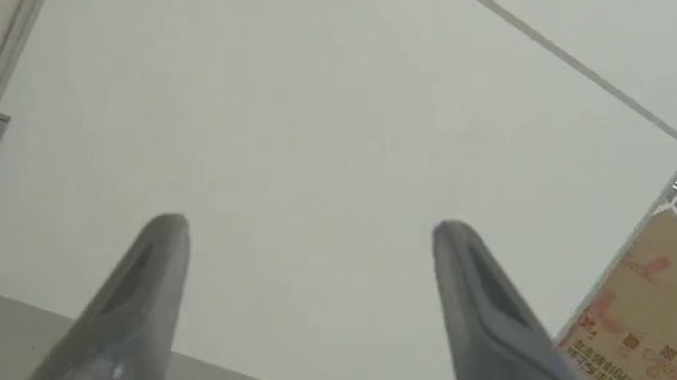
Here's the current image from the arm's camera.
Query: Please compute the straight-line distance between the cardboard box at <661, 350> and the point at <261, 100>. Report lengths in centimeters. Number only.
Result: 204.4
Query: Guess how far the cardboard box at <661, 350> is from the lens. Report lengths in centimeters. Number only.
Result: 239.6
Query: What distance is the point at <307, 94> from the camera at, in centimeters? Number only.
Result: 103.2
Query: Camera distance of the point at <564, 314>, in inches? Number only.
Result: 54.0
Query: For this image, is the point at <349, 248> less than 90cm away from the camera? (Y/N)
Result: N
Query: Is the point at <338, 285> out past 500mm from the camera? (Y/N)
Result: Y
